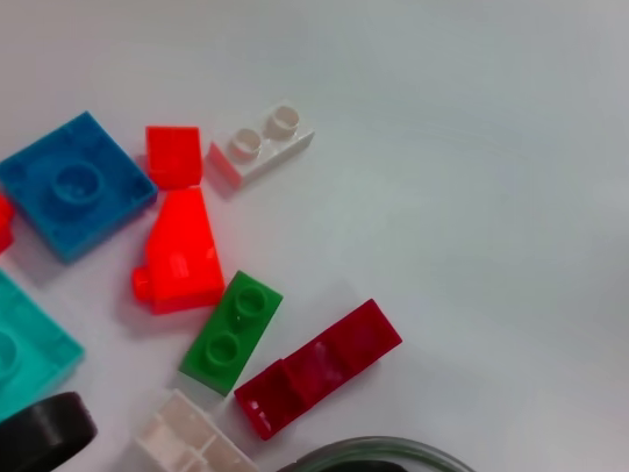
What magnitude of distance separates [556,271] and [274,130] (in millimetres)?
107

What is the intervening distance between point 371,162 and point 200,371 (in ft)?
0.305

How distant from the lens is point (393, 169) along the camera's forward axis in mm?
241

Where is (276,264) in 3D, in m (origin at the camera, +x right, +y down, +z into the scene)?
(-0.012, 0.009, 0.216)

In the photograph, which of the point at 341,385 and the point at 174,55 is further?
the point at 174,55

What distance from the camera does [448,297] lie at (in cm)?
22.7

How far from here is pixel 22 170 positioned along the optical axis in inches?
7.76

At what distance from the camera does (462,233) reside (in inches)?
9.36

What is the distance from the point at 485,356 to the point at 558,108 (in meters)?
0.107

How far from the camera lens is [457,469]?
8.00 inches

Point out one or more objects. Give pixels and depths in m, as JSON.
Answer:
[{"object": "overturned white block", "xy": [193, 447], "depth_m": 0.183}, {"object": "green block", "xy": [233, 331], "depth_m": 0.196}]

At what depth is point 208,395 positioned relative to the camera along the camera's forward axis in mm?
196

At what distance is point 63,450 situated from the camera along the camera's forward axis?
15.2cm

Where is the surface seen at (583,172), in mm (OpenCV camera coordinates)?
(99, -23, 261)

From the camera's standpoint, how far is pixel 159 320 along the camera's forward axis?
0.201 m

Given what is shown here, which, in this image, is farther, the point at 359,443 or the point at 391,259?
the point at 391,259

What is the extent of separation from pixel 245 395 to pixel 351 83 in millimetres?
118
